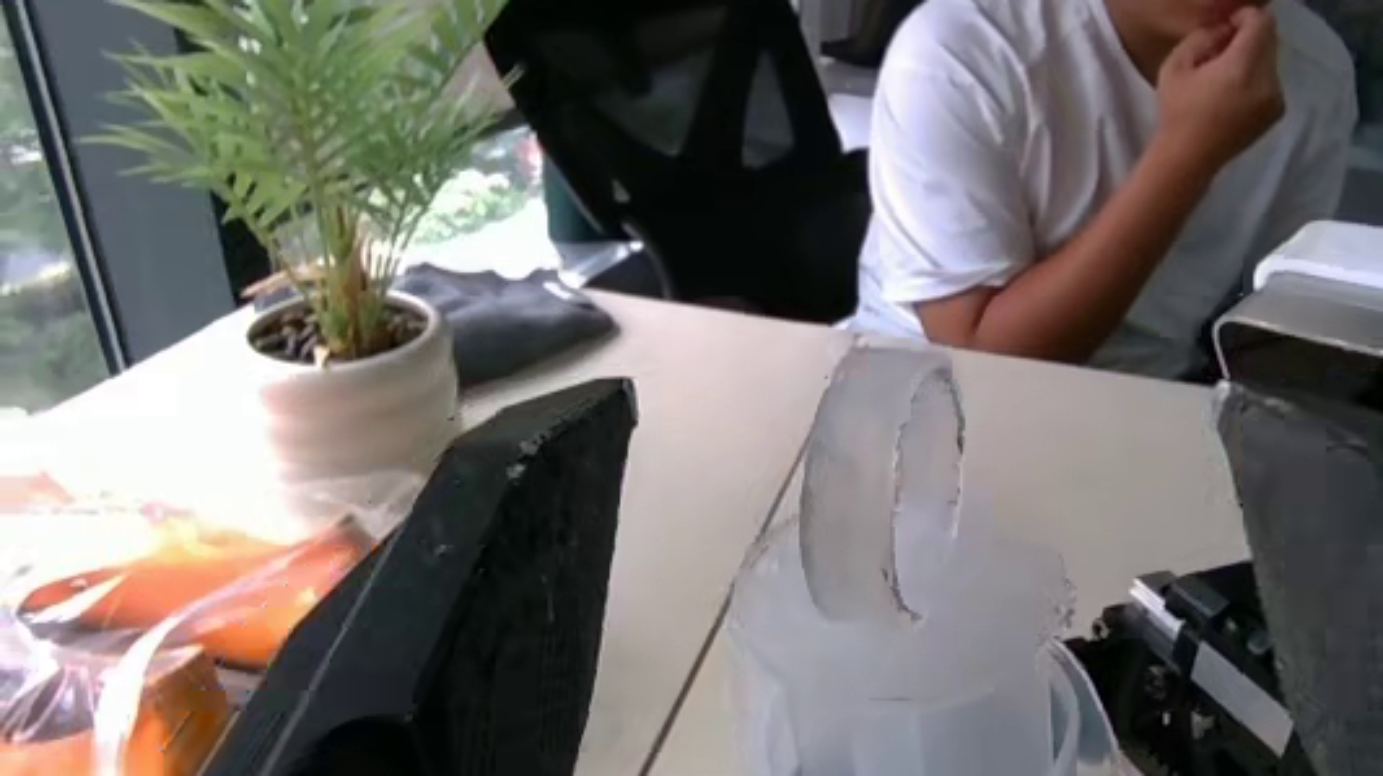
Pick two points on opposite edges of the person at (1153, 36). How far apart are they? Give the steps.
True size ≈ 40.0 cm
Edges: (910, 15), (1347, 54)
Size in the image = √((1347 − 910)² + (54 − 15)²) = 439 px
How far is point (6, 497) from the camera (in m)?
0.337
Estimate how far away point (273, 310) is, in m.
0.480
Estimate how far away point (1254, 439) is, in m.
0.098
